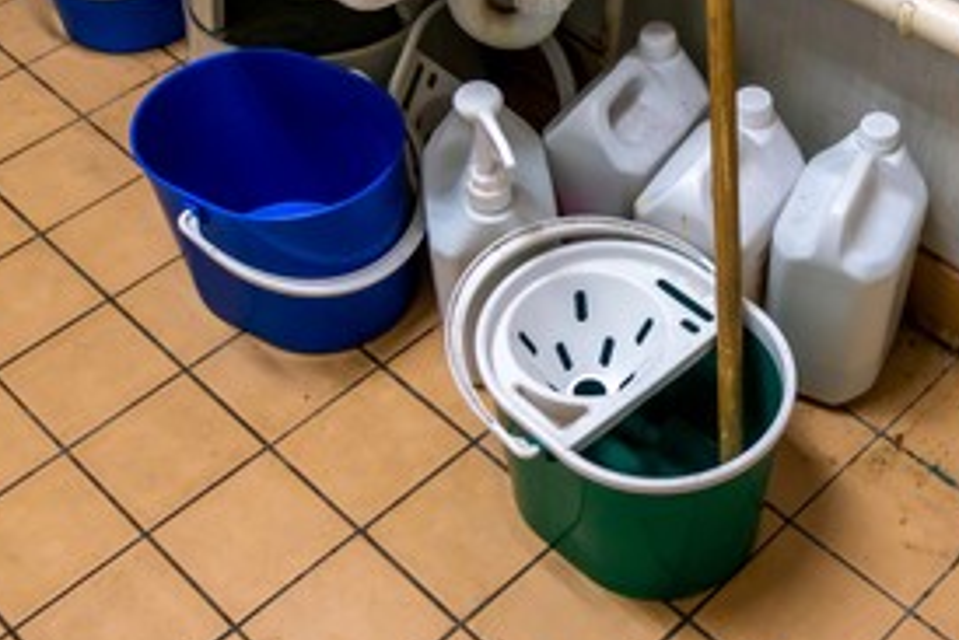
For the green mop bucket at (652, 470), the width is 0.24 meters.
Relative to the camera, the dark blue bucket rim at (271, 208) sits at a depth of 2.18 meters.
Along the camera's viewing axis, the green mop bucket at (652, 470) is 1.93 meters out.
